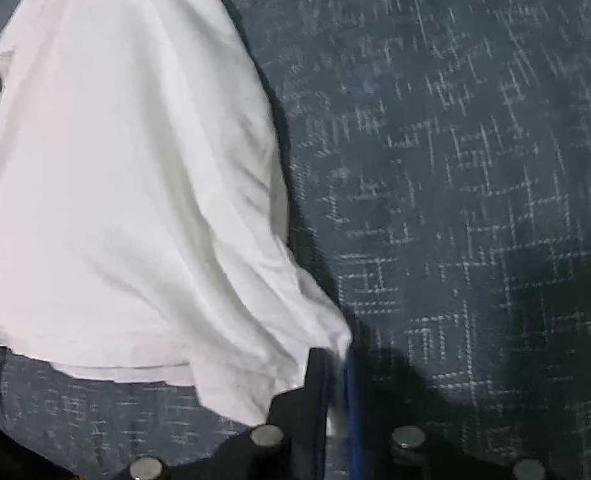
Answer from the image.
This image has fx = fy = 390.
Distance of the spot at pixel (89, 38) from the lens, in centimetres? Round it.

~27 cm

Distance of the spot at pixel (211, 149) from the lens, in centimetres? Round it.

~16 cm

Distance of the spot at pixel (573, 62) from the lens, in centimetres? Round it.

~11 cm

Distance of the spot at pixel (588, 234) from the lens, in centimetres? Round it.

~10 cm

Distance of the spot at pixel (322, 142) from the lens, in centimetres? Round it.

~16 cm

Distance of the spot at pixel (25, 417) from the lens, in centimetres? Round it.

~24 cm

